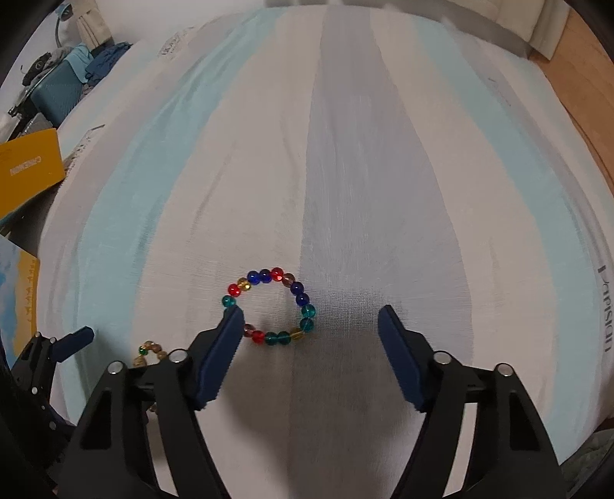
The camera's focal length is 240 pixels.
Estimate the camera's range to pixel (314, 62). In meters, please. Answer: 0.344 meters.
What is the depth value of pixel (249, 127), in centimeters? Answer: 25.8 centimeters.
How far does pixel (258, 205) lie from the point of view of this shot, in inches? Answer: 8.1 inches.
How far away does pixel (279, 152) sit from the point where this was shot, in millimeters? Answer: 235 millimeters.
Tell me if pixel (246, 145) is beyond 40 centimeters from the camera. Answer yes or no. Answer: No.
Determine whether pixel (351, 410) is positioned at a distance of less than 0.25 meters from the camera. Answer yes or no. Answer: Yes.
